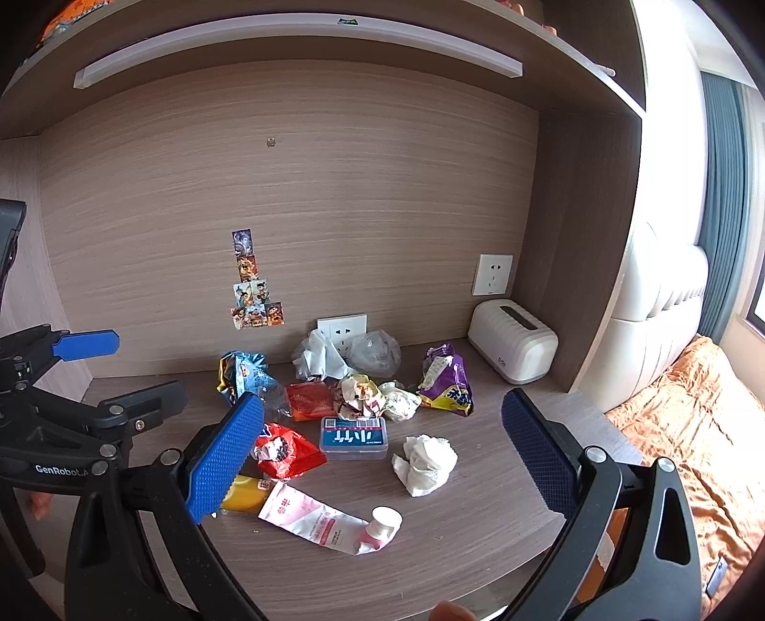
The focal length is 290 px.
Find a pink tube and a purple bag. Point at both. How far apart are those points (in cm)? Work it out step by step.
Pink tube: at (324, 523), depth: about 25.7 cm
Purple bag: at (447, 379), depth: about 41.4 cm
Gap in the image plane: about 20.7 cm
Depth gap = 41.4 - 25.7 = 15.7 cm
Total distance = sqrt(gap in the image plane^2 + depth gap^2) = sqrt(20.7^2 + 15.7^2) = 26.0 cm
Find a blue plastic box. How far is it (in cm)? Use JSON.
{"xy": [354, 437], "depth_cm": 34.2}
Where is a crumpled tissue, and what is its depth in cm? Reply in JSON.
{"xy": [423, 460], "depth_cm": 31.7}
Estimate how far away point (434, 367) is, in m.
0.416
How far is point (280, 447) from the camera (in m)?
0.285
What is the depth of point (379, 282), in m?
0.487
